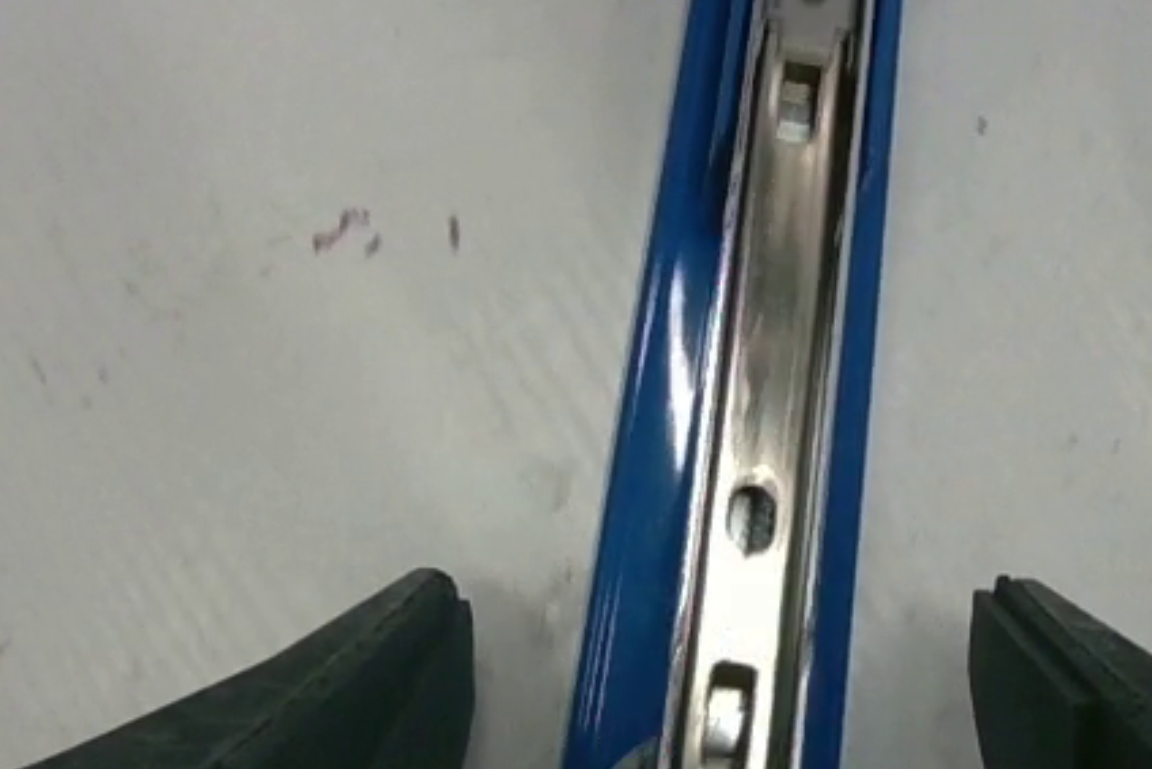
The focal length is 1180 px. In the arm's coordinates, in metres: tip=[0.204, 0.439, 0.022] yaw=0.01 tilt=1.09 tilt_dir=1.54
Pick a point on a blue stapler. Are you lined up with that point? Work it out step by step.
Blue stapler: pixel (699, 754)
Spot straight below the gripper: (720, 596)
Gap right in the image ≈ -0.003 m
Gap up in the image ≈ -0.019 m
Image right, in the arm's axes = (cos(yaw), sin(yaw)) = (cos(0.01), sin(0.01)) = (1.000, 0.010)
Image up, in the arm's axes = (-sin(yaw), cos(yaw)) = (-0.010, 1.000)
Move = gap right · image right + gap up · image up = -0.003 · (1.000, 0.010) + (-0.019) · (-0.010, 1.000) = (-0.003, -0.019) m
Target = tip + move = (0.204, 0.439) + (-0.003, -0.019) = (0.201, 0.420) m
Distance to move = √((-0.003)² + (-0.019)²) = 0.019 m
Lined up (within 0.02 m)? 0.019 < 0.02, so yes
